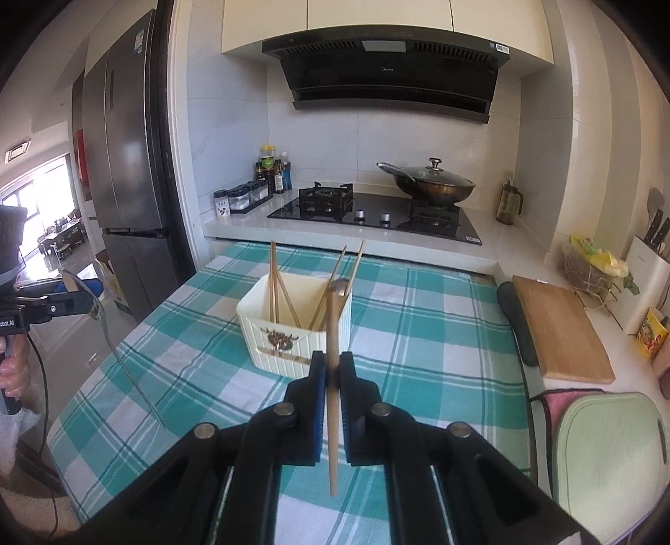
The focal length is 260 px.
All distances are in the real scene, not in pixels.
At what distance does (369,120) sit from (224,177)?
0.713 meters

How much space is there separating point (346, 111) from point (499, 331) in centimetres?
112.3

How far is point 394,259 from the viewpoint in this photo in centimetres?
74.9

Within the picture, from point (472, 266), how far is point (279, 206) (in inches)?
30.36

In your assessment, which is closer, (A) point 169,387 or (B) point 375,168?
(A) point 169,387

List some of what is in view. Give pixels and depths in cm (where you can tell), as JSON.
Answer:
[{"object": "cream utensil holder", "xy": [289, 343], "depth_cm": 35.9}, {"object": "wooden cutting board", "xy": [557, 330]}, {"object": "wooden chopstick", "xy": [333, 419]}, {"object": "green board", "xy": [606, 461]}, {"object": "spoon", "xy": [104, 328]}, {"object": "fridge", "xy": [125, 167], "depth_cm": 78.4}]

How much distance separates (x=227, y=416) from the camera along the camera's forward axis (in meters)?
0.348

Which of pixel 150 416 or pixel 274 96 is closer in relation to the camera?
pixel 150 416

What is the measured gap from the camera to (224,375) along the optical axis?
1.366 feet

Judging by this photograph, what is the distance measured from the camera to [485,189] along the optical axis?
3.319ft

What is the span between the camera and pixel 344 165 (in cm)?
117.5

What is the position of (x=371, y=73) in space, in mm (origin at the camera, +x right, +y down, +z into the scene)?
(163, -869, 756)

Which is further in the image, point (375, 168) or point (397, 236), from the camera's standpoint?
point (375, 168)

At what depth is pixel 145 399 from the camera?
13.78 inches

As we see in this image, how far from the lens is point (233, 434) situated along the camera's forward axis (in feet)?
0.213

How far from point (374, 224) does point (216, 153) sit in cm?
69.1

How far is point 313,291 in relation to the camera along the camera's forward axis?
44.4cm

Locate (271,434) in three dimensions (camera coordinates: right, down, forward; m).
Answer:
(-0.017, 0.041, 0.063)
